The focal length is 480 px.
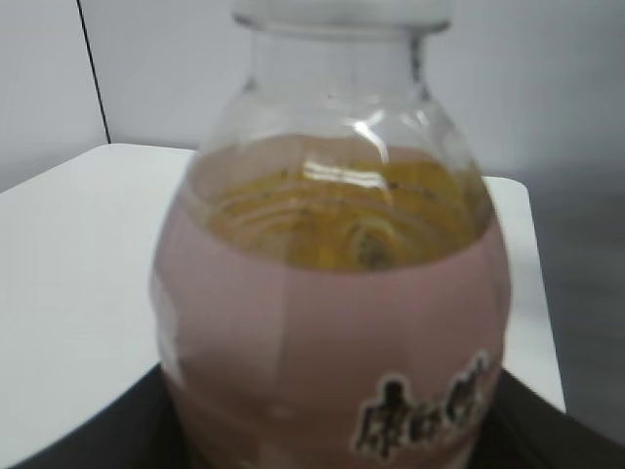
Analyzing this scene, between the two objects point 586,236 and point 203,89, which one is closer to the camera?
point 586,236

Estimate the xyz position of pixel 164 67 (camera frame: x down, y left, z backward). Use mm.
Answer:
(-204, 201, -657)

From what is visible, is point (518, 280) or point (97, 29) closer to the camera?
point (518, 280)

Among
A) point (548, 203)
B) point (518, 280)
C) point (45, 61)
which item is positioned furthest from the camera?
point (45, 61)

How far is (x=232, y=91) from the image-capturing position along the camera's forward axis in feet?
2.078

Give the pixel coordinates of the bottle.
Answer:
[332, 294]

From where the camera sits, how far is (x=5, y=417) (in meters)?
0.286

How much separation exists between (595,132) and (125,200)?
1.697 feet

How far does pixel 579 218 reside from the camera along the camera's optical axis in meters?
0.560

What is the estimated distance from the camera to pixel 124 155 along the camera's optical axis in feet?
2.230

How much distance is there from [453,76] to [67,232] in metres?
0.441

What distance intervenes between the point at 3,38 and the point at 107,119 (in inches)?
6.75

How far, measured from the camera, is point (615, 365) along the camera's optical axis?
630 millimetres

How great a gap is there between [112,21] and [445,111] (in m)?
0.457

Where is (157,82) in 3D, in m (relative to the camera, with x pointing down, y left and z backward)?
(-0.188, 0.215, -0.671)

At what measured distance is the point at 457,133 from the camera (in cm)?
56.8

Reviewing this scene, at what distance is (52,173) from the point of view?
24.76 inches

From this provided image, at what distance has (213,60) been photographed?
626 millimetres
